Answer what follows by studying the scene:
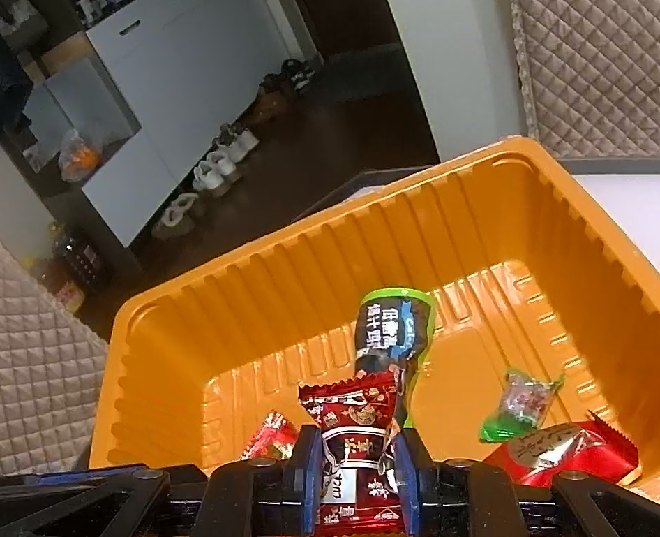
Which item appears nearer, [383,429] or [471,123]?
[383,429]

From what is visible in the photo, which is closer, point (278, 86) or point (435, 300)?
point (435, 300)

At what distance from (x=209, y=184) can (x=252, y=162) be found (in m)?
0.257

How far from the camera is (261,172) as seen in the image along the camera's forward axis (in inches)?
87.92

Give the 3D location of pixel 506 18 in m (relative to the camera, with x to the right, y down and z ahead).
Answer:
(0.383, -0.567, 1.025)

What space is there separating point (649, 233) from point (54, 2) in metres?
2.149

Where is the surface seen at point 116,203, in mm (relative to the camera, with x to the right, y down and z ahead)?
(-852, -269, 1950)

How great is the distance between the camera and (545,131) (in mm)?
904

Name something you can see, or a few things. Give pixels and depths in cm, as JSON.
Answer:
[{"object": "orange plastic tray", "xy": [499, 181], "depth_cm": 28.2}, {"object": "green-wrapped candy", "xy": [524, 405], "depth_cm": 21.8}, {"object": "dark red snack packet", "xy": [356, 461], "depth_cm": 12.8}]

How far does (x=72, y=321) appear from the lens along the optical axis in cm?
81.5

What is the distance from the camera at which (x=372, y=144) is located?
2.035m

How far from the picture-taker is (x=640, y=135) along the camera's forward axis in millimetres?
819

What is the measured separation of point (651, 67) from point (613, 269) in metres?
0.765

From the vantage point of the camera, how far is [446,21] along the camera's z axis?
109.2 centimetres

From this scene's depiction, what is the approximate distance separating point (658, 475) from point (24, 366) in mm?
872

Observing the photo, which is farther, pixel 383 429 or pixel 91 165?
pixel 91 165

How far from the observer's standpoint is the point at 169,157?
2184 mm

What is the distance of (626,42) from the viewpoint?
0.725 m
